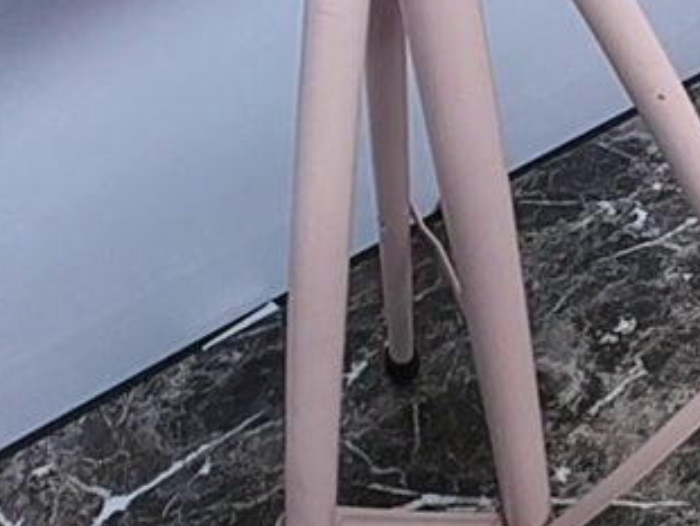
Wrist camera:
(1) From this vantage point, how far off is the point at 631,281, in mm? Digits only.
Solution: 450
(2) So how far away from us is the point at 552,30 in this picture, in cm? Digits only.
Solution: 56.0
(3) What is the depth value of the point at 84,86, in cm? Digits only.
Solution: 42.1
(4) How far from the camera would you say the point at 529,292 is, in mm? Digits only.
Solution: 467
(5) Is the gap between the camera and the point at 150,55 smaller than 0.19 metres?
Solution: No
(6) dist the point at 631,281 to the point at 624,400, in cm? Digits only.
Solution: 9.6
